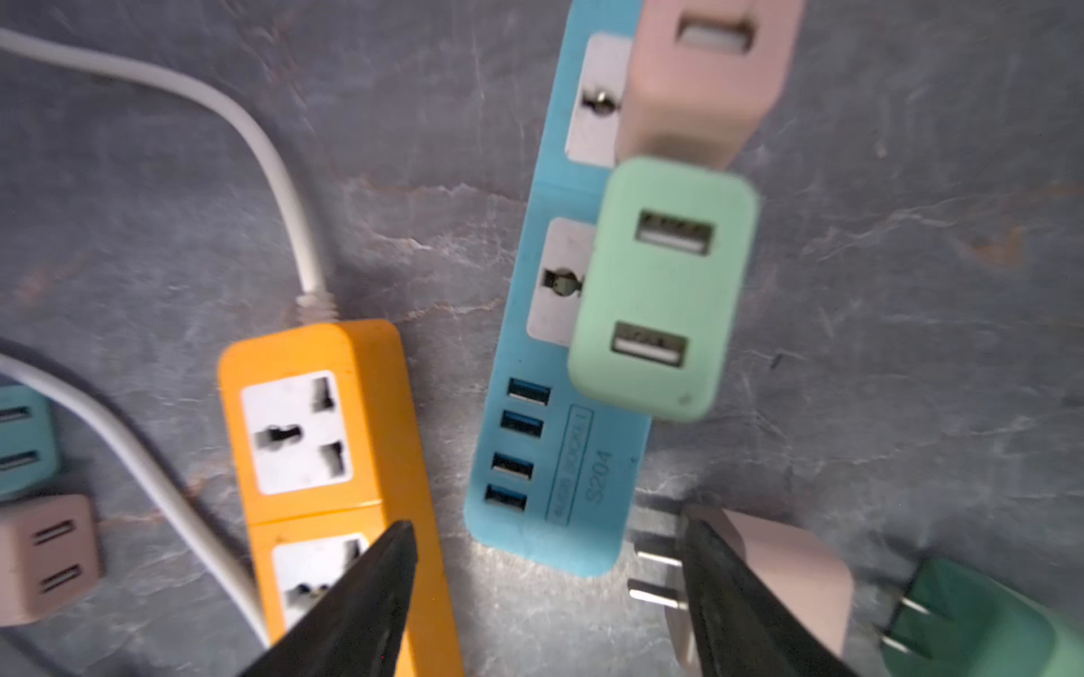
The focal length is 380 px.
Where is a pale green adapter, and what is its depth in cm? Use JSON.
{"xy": [679, 212], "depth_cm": 6.4}
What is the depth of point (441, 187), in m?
0.146
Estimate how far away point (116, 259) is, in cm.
16.5
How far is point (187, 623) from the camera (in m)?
0.165
